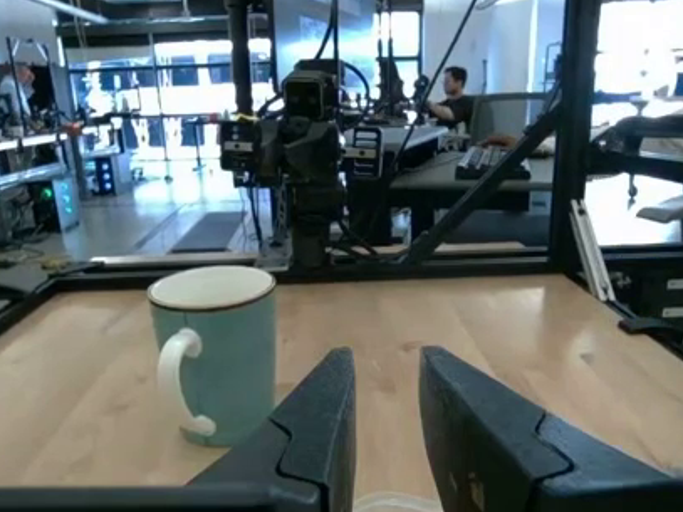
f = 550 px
Question: Using depth, how far is the spot at pixel 656,449 from the spot at pixel 494,294? Reply in plain English.
Answer: The spot at pixel 656,449 and the spot at pixel 494,294 sit about 321 mm from each other.

Question: Using depth, how far is the spot at pixel 168,225 from the spot at pixel 291,408? Reply in plain English.
Answer: The spot at pixel 168,225 and the spot at pixel 291,408 sit about 5150 mm from each other.

Question: Using depth, how far is the spot at pixel 509,222 from the spot at pixel 259,12? Reply in plain English.
Answer: The spot at pixel 509,222 and the spot at pixel 259,12 sit about 789 mm from each other.

Question: How much greater is the camera distance to the spot at pixel 168,225 than to the spot at pixel 509,222? Reply in plain English.
Answer: Subtracting the depth of the spot at pixel 509,222 from that of the spot at pixel 168,225 gives 3987 mm.

Question: Quick one: depth of the spot at pixel 678,366? Reply in plain English.
Answer: The spot at pixel 678,366 has a depth from the camera of 498 mm.

Question: Need the camera-distance difference: the spot at pixel 259,12 minus the spot at pixel 291,408. Reply in plain English.
Answer: The spot at pixel 259,12 is more remote from the camera than the spot at pixel 291,408 by 1227 mm.

